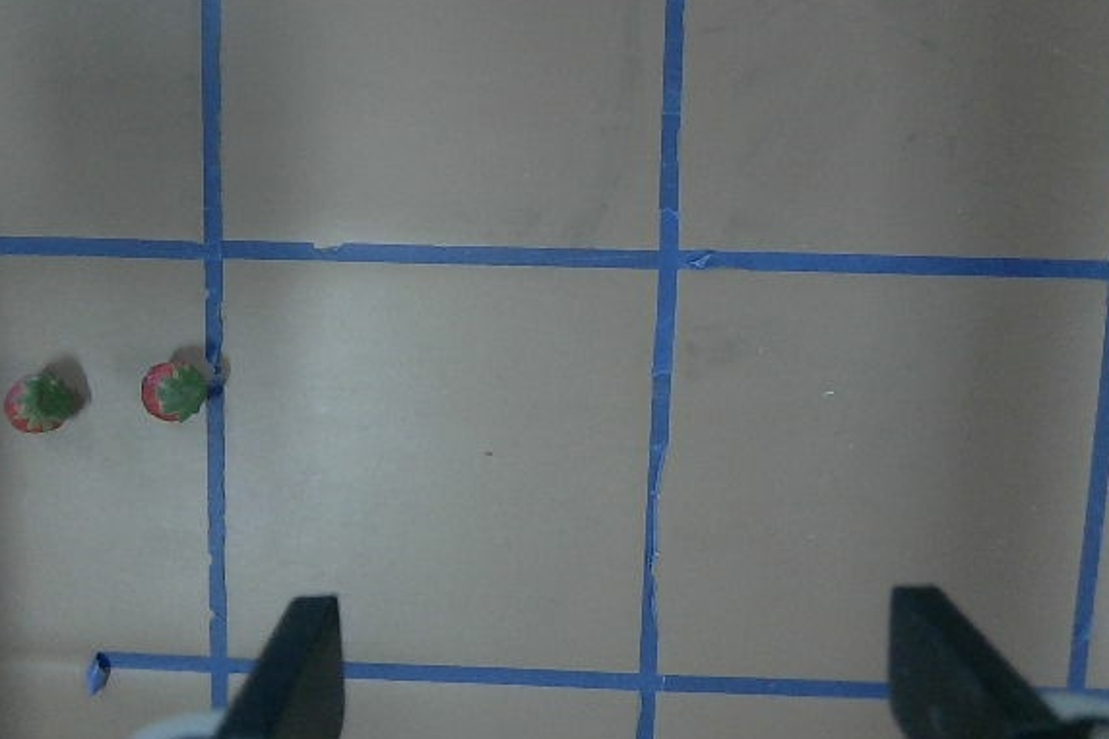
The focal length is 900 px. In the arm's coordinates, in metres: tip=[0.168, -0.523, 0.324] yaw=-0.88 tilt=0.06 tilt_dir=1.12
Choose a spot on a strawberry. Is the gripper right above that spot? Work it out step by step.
Strawberry: at (175, 386)
Spot straight below the gripper: (586, 366)
Offset right in the picture ≈ -0.211 m
Offset up in the picture ≈ -0.003 m
Picture right, in the arm's axes = (cos(yaw), sin(yaw)) = (cos(-0.88), sin(-0.88)) = (0.637, -0.771)
Picture up, in the arm's axes = (-sin(yaw), cos(yaw)) = (0.771, 0.637)
Move = offset right * picture right + offset up * picture up = -0.211 * (0.637, -0.771) + (-0.003) * (0.771, 0.637) = (-0.137, 0.161) m
New position = tip + move = (0.168, -0.523) + (-0.137, 0.161) = (0.031, -0.362) m
Distance to move = sqrt((-0.137)^2 + 0.161^2) = 0.211 m
Lined up (within 0.02 m)? 0.211 >= 0.02, so no
